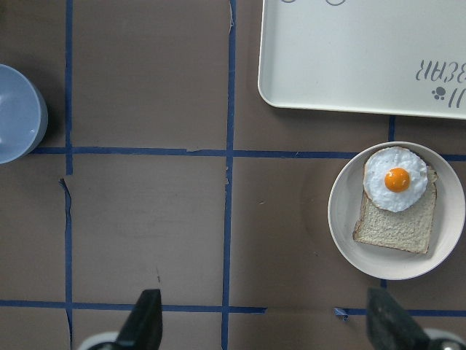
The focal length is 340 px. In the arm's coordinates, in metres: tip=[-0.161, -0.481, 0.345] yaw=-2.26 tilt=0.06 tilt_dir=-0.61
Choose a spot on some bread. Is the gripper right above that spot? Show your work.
Bread: pixel (405, 230)
Where the gripper would land: (244, 203)
Offset right in the picture ≈ 0.235 m
Offset up in the picture ≈ -0.040 m
Picture right, in the arm's axes = (cos(yaw), sin(yaw)) = (cos(-2.26), sin(-2.26)) = (-0.636, -0.772)
Picture up, in the arm's axes = (-sin(yaw), cos(yaw)) = (0.772, -0.636)
Move = offset right × picture right + offset up × picture up = 0.235 × (-0.636, -0.772) + (-0.040) × (0.772, -0.636) = (-0.180, -0.156) m
Goal = tip + move = (-0.161, -0.481) + (-0.180, -0.156) = (-0.341, -0.637) m
Distance to move = √((-0.180)² + (-0.156)²) = 0.238 m
Lined up (within 0.02 m)? 0.238 ≥ 0.02, so no
